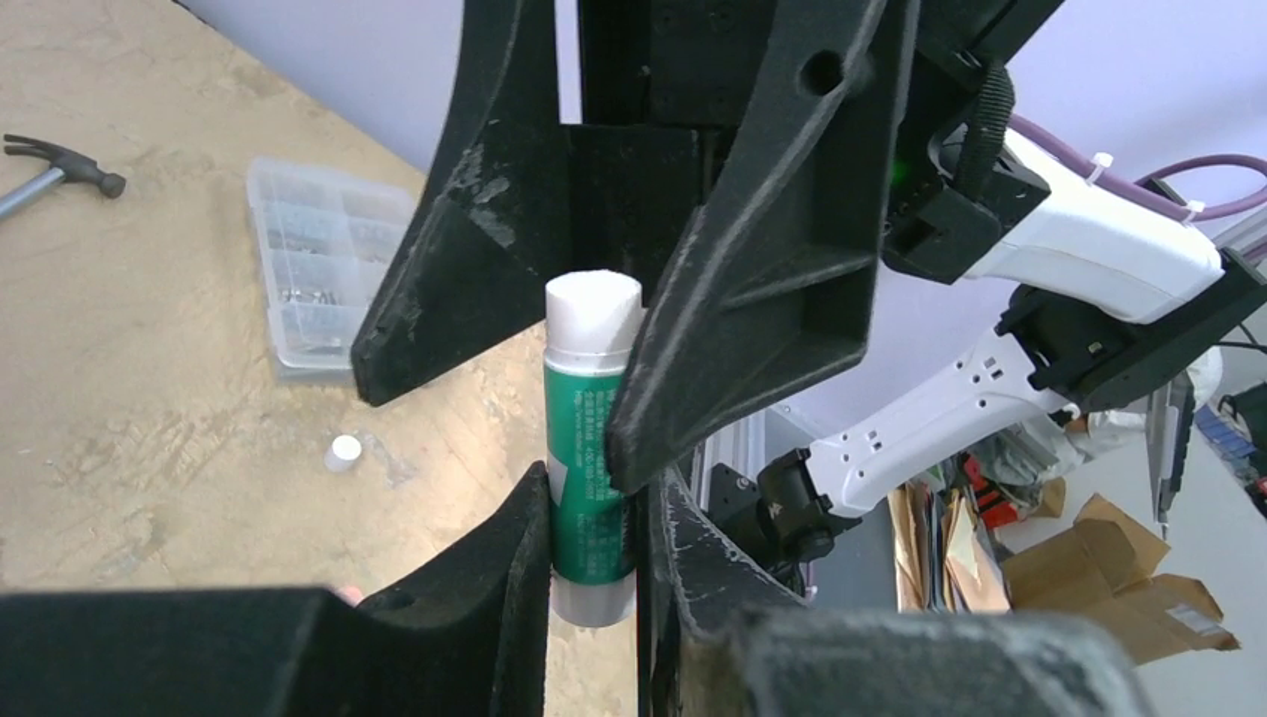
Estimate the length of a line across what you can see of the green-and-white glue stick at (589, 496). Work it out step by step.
Physical span ≈ 6.8 cm
Opposite edges: (587, 626), (594, 272)
Span in the image = sqrt((594 - 587)^2 + (626 - 272)^2) = 354 px
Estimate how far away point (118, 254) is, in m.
0.450
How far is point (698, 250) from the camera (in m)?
0.112
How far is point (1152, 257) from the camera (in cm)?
34.2
